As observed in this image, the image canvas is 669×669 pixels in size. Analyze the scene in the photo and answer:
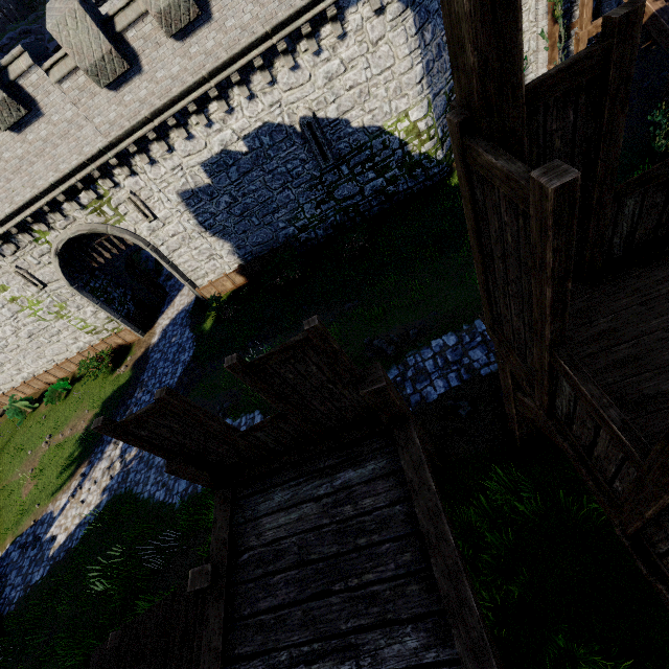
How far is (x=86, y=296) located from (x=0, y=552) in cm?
1218

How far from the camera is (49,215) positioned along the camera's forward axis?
1505cm

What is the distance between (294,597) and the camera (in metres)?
4.03

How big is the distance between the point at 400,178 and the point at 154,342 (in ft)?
53.9

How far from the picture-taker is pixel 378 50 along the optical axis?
12.7 meters

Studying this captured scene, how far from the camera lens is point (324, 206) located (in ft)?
55.0

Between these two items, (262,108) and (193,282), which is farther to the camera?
(193,282)

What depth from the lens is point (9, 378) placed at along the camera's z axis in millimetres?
21781

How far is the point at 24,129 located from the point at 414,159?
51.2ft

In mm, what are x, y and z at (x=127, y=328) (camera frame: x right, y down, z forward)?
(-12426, -344, 20031)

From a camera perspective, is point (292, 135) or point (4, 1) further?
point (4, 1)

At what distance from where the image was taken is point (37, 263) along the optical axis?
54.3 ft

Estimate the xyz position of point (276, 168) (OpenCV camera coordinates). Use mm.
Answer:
(-2627, -7503, 15148)

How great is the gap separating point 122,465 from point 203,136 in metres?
14.4

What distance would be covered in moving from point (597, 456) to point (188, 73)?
15672 mm

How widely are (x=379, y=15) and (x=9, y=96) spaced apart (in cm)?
1307

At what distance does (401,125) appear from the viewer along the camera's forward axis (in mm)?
14688

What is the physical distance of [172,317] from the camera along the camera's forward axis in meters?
20.5

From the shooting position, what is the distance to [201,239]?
55.7ft

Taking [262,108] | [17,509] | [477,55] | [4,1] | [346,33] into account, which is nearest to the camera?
[477,55]

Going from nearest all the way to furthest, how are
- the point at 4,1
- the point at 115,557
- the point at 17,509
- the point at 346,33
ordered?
the point at 115,557 → the point at 346,33 → the point at 17,509 → the point at 4,1

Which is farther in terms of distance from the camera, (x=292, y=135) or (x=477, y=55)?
(x=292, y=135)

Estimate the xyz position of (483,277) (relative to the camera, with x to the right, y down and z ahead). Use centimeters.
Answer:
(131, -50, 294)
